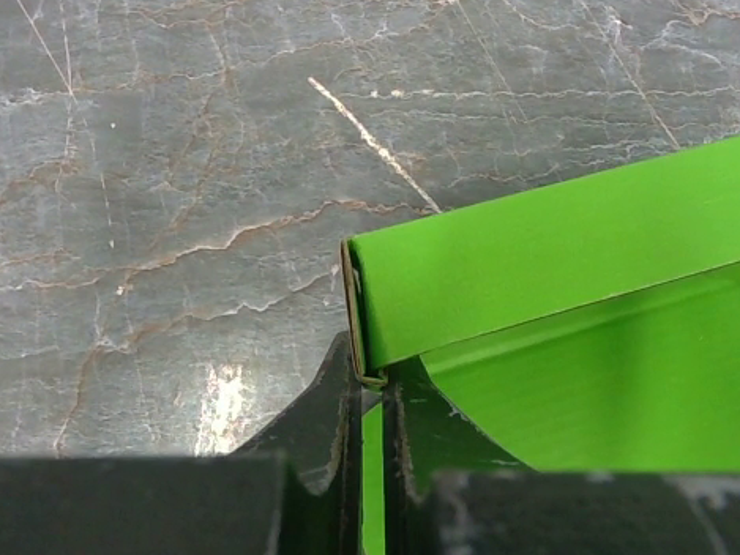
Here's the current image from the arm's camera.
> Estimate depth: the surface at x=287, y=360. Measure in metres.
0.182
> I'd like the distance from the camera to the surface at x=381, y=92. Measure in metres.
0.196
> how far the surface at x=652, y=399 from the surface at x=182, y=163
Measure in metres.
0.157
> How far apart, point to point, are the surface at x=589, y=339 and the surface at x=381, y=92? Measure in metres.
0.099
